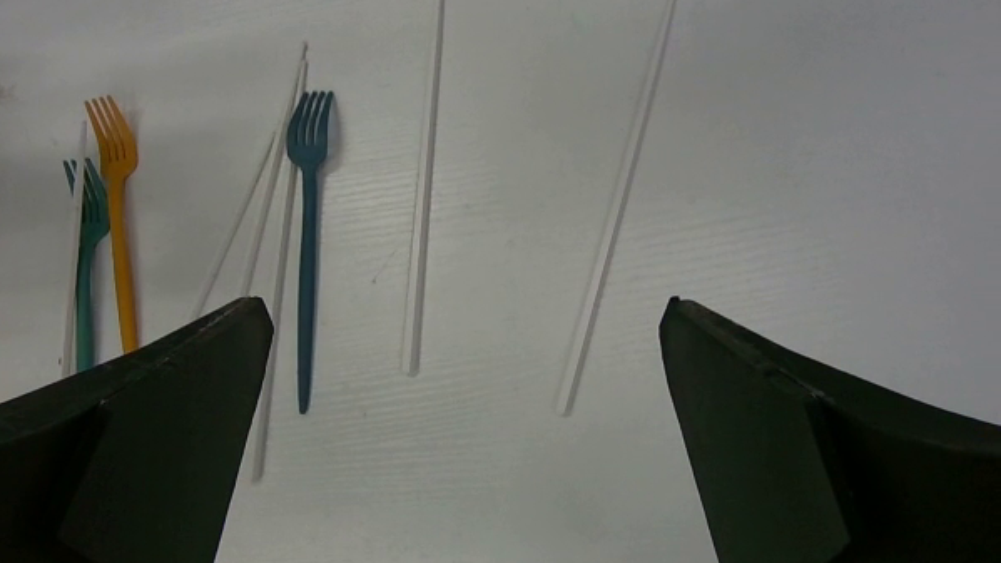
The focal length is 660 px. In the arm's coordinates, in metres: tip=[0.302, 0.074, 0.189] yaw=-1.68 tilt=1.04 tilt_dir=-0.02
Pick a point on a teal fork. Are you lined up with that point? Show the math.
Teal fork: at (96, 207)
Spot straight below the gripper: (522, 328)
Error right in the picture ≈ -0.246 m
Error up in the picture ≈ 0.070 m
Picture right, in the arm's axes = (cos(yaw), sin(yaw)) = (cos(-1.68), sin(-1.68)) = (-0.109, -0.994)
Picture up, in the arm's axes = (-sin(yaw), cos(yaw)) = (0.994, -0.109)
Move = error right × picture right + error up × picture up = -0.246 × (-0.109, -0.994) + 0.070 × (0.994, -0.109) = (0.096, 0.237) m
Target = tip + move = (0.302, 0.074) + (0.096, 0.237) = (0.398, 0.311) m
Distance to move = √(0.096² + 0.237²) = 0.256 m
Lined up (within 0.02 m)? 0.256 ≥ 0.02, so no
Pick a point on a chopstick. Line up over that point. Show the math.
Chopstick: at (584, 333)
Spot straight below the gripper: (522, 328)
Error right in the picture ≈ 0.030 m
Error up in the picture ≈ -0.003 m
Picture right, in the arm's axes = (cos(yaw), sin(yaw)) = (cos(-1.68), sin(-1.68)) = (-0.109, -0.994)
Picture up, in the arm's axes = (-sin(yaw), cos(yaw)) = (0.994, -0.109)
Move = error right × picture right + error up × picture up = 0.030 × (-0.109, -0.994) + (-0.003) × (0.994, -0.109) = (-0.006, -0.029) m
Target = tip + move = (0.302, 0.074) + (-0.006, -0.029) = (0.296, 0.045) m
Distance to move = √((-0.006)² + (-0.029)²) = 0.030 m
Lined up already (within 0.02 m)? 0.030 ≥ 0.02, so no
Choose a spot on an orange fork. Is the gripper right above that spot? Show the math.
Orange fork: at (116, 139)
Spot straight below the gripper: (522, 328)
Error right in the picture ≈ -0.236 m
Error up in the picture ≈ 0.111 m
Picture right, in the arm's axes = (cos(yaw), sin(yaw)) = (cos(-1.68), sin(-1.68)) = (-0.109, -0.994)
Picture up, in the arm's axes = (-sin(yaw), cos(yaw)) = (0.994, -0.109)
Move = error right × picture right + error up × picture up = -0.236 × (-0.109, -0.994) + 0.111 × (0.994, -0.109) = (0.136, 0.222) m
Target = tip + move = (0.302, 0.074) + (0.136, 0.222) = (0.438, 0.296) m
Distance to move = √(0.136² + 0.222²) = 0.260 m
Lined up (within 0.02 m)? 0.260 ≥ 0.02, so no
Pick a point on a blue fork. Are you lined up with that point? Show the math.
Blue fork: at (308, 127)
Spot straight below the gripper: (522, 328)
Error right in the picture ≈ -0.115 m
Error up in the picture ≈ 0.109 m
Picture right, in the arm's axes = (cos(yaw), sin(yaw)) = (cos(-1.68), sin(-1.68)) = (-0.109, -0.994)
Picture up, in the arm's axes = (-sin(yaw), cos(yaw)) = (0.994, -0.109)
Move = error right × picture right + error up × picture up = -0.115 × (-0.109, -0.994) + 0.109 × (0.994, -0.109) = (0.121, 0.102) m
Target = tip + move = (0.302, 0.074) + (0.121, 0.102) = (0.423, 0.176) m
Distance to move = √(0.121² + 0.102²) = 0.158 m
Lined up (within 0.02 m)? 0.158 ≥ 0.02, so no
